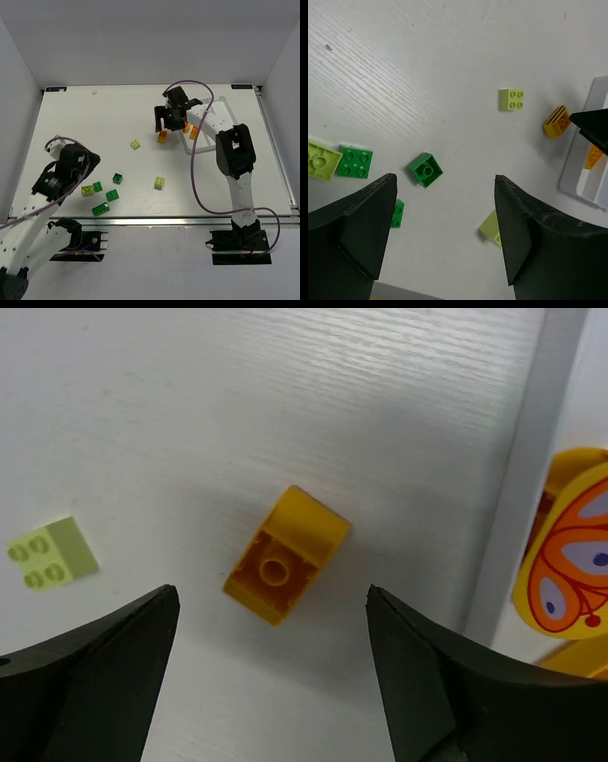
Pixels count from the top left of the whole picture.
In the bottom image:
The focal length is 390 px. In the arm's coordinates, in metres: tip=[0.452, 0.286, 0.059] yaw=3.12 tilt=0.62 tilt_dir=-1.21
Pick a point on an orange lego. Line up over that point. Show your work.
Orange lego: pixel (287, 555)
Where the gripper would land: (287, 576)
Gap right in the picture ≈ 0.000 m
Gap up in the picture ≈ 0.010 m
Picture right, in the arm's axes = (cos(yaw), sin(yaw)) = (cos(3.12), sin(3.12)) = (-1.000, 0.022)
Picture up, in the arm's axes = (-sin(yaw), cos(yaw)) = (-0.022, -1.000)
Move = gap right · picture right + gap up · picture up = 0.000 · (-1.000, 0.022) + 0.010 · (-0.022, -1.000) = (0.000, -0.010) m
Target = tip + move = (0.452, 0.286) + (0.000, -0.010) = (0.452, 0.276) m
Distance to move = √(0.000² + (-0.010)²) = 0.010 m
Lined up already (within 0.02 m)? 0.010 < 0.02, so yes
